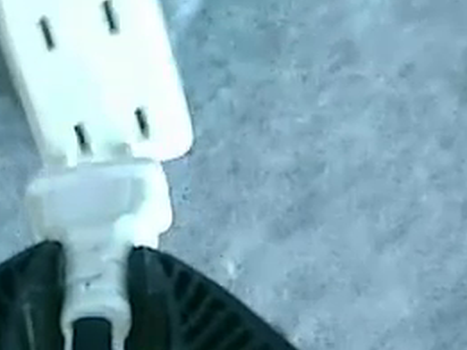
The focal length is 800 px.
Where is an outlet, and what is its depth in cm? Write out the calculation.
Pixel: (81, 25)
Opposite edges: (9, 65), (165, 23)
Size in the image = √((165 - 9)² + (65 - 23)²) = 162 px
Actual size ≈ 3.0 cm
Distance = focal length × actual size / size in the image = 800 × 3.0 / 162 = 14.8 cm
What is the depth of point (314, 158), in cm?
17.7
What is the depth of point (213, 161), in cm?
17.6
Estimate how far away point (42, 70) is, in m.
0.148
